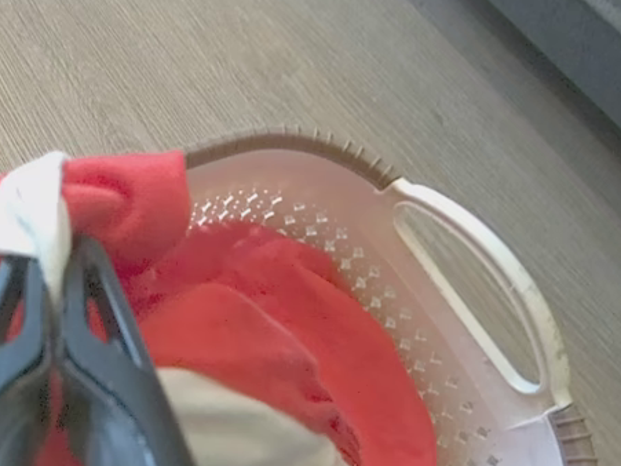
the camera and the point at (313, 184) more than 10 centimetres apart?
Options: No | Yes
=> Yes
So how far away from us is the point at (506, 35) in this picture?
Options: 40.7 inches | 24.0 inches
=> 24.0 inches
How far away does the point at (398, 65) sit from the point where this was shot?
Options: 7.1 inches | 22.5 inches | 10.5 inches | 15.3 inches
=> 22.5 inches
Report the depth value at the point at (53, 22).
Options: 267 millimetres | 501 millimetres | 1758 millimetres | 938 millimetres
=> 501 millimetres
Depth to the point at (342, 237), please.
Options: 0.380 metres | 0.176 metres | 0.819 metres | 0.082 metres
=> 0.380 metres
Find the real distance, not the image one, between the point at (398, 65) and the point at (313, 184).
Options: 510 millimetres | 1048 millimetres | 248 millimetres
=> 248 millimetres
